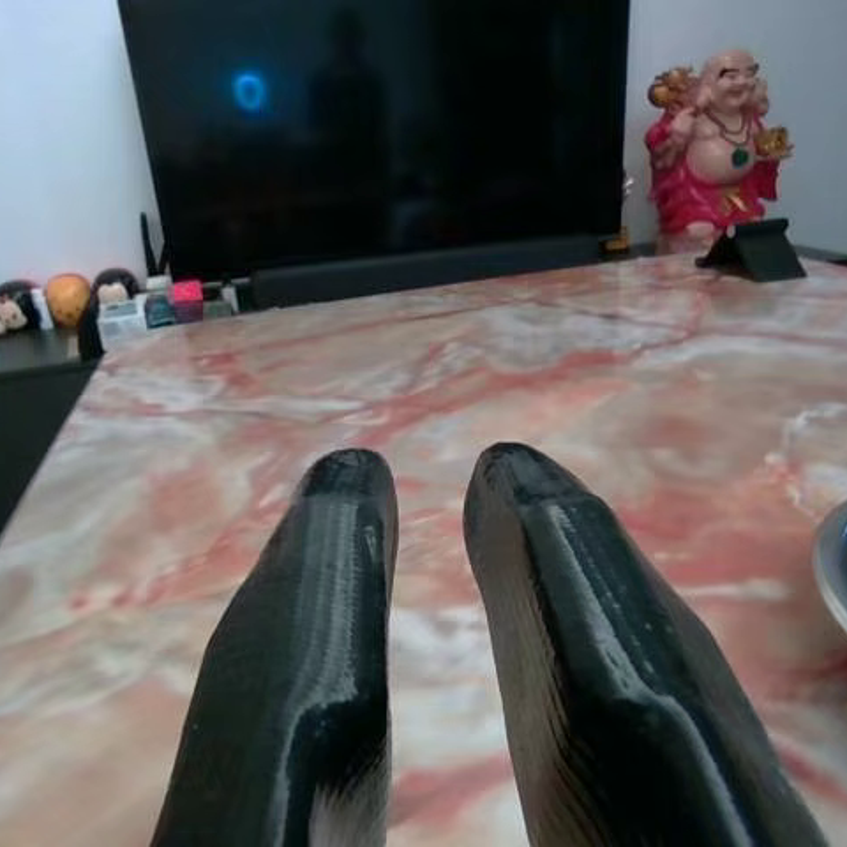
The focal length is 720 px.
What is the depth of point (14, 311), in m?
1.541
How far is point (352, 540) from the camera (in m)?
0.074
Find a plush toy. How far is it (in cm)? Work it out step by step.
Location: (13, 307)
Endpoints: (5, 284), (14, 331)
Size in pixels = sqrt((14 - 5)^2 + (331 - 284)^2) = 48 px
True size ≈ 10.8 cm
Depth = focal length * true size / size in pixels = 720 * 10.8 / 48 = 162.0 cm
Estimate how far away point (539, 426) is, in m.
0.502
